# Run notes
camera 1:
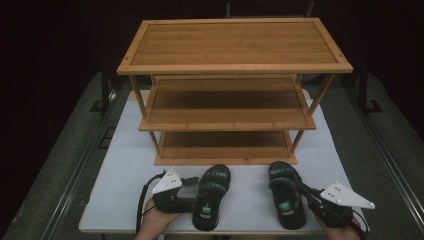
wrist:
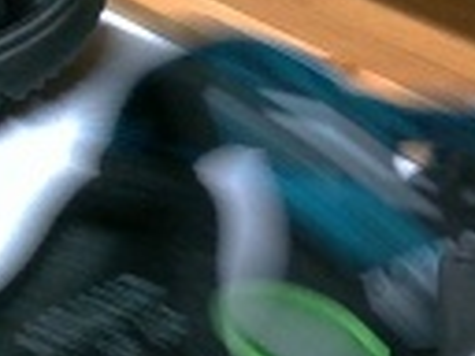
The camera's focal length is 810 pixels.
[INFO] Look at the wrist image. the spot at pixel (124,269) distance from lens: 0.186 m
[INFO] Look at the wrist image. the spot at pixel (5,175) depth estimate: 0.251 m
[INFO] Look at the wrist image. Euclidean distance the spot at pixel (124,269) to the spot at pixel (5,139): 0.096 m
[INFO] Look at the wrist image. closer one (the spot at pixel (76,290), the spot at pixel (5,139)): the spot at pixel (76,290)
